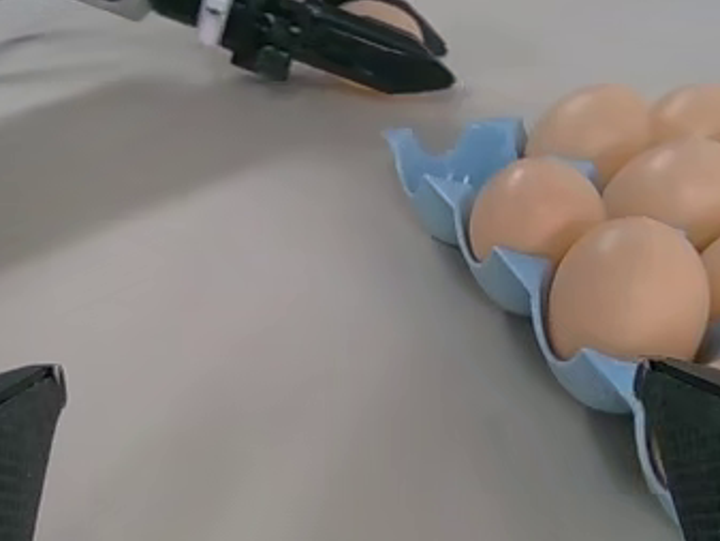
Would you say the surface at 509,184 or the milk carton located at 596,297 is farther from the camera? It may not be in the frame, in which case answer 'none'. none
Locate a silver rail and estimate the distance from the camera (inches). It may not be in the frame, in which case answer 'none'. none
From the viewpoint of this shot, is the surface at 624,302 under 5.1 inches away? no
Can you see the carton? yes
